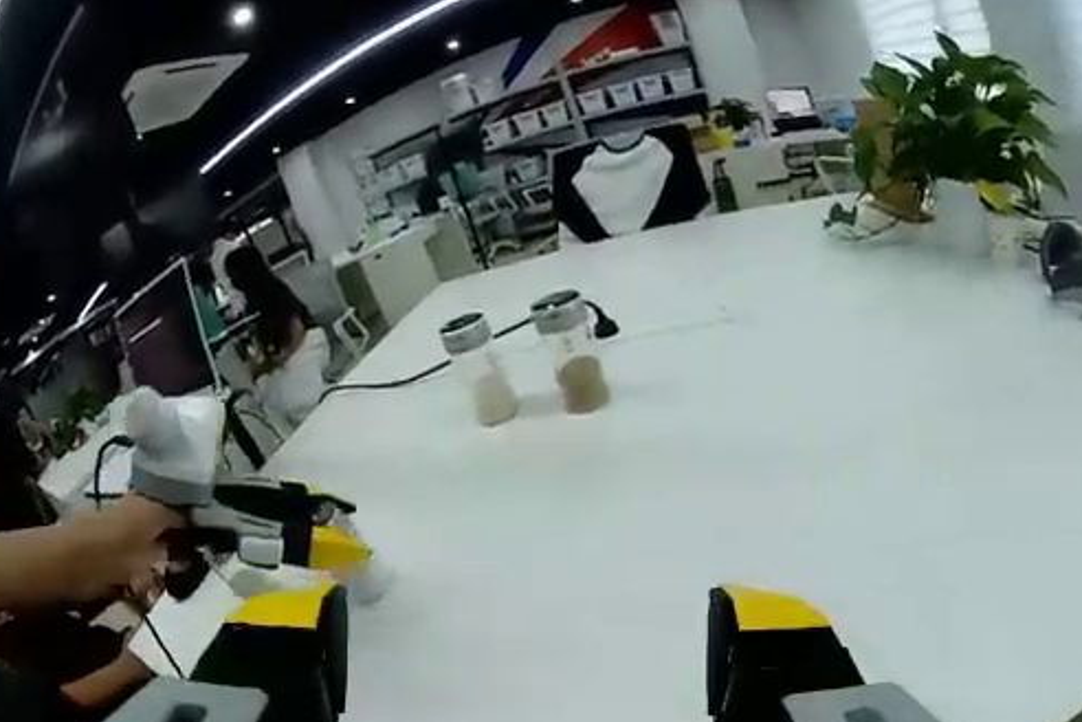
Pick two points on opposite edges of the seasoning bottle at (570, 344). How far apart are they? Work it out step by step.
Physical size ≈ 13.1 cm
Opposite edges: (552, 294), (595, 409)
Size in pixels = √((595 - 552)² + (409 - 294)²) = 123 px
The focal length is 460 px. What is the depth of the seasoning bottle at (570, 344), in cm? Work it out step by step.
Depth = focal length × physical size / size in pixels = 460 × 13.1 / 123 = 49.0 cm
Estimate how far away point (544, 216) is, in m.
4.621
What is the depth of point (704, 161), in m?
2.464
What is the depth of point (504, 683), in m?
0.251
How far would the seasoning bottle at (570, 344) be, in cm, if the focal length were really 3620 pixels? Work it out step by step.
Depth = focal length × physical size / size in pixels = 3620 × 13.1 / 123 = 385.5 cm
